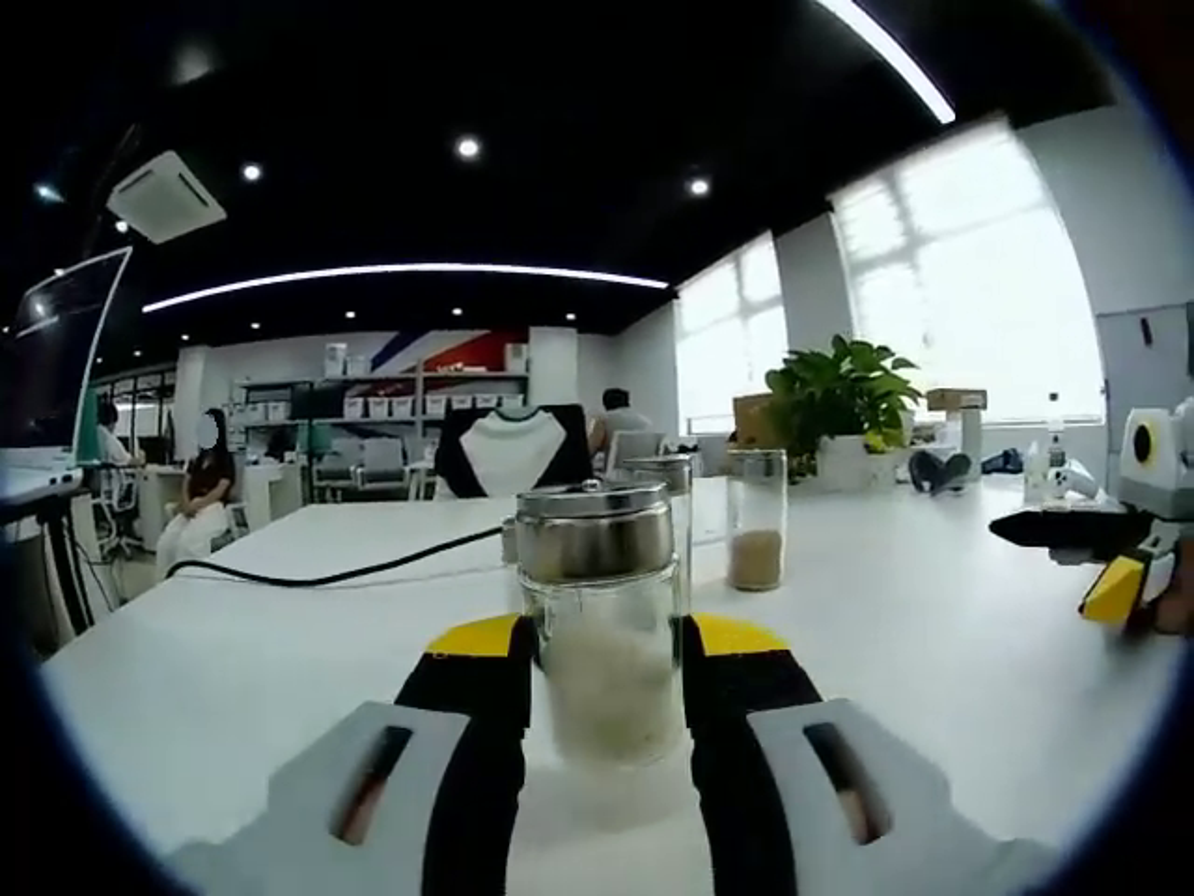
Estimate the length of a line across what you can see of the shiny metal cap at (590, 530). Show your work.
True size ~ 3.8 cm
Edges: (517, 541), (671, 519)
Size in pixels = sqrt((671 - 517)**2 + (541 - 519)**2) = 156 px
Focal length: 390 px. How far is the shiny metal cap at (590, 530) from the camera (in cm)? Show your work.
Depth = focal length * true size / size in pixels = 390 * 3.8 / 156 = 9.5 cm
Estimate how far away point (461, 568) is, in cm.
38.8
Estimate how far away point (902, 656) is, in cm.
15.9
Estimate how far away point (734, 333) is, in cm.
341.5
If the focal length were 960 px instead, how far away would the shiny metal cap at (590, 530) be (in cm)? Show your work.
Depth = focal length * true size / size in pixels = 960 * 3.8 / 156 = 23.4 cm
